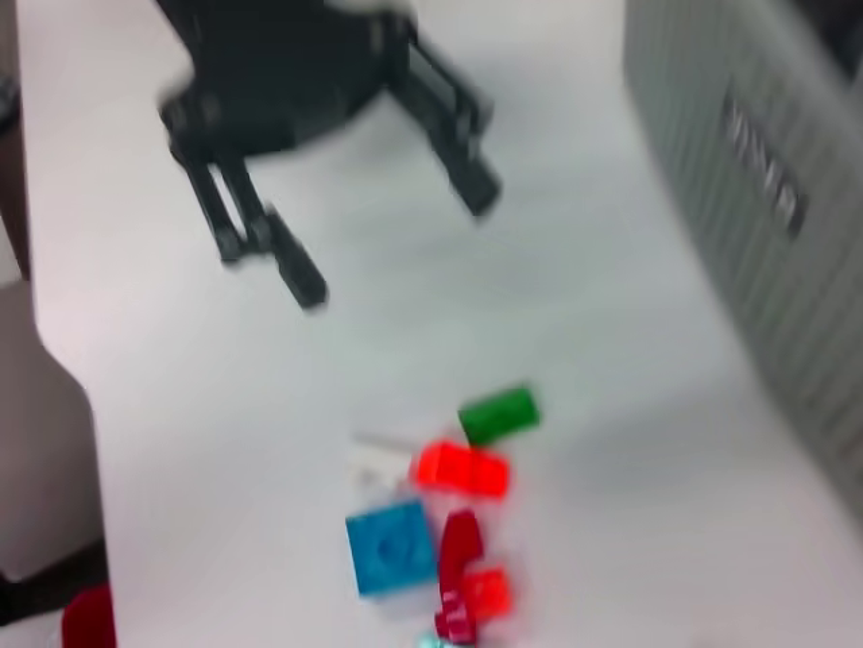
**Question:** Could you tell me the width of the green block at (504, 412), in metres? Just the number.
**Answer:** 0.017

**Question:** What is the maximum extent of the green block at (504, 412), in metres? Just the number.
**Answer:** 0.031

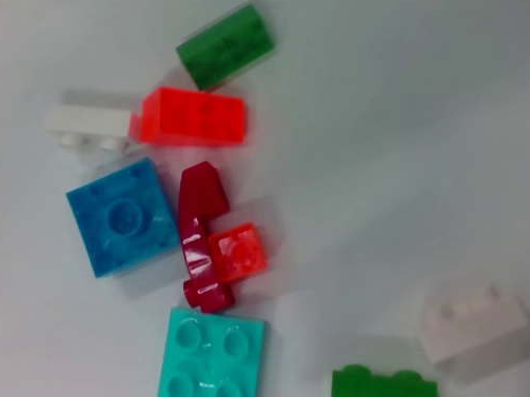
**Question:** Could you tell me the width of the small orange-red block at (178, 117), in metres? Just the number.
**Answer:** 0.018

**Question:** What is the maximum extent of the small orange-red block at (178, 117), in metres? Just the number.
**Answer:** 0.036

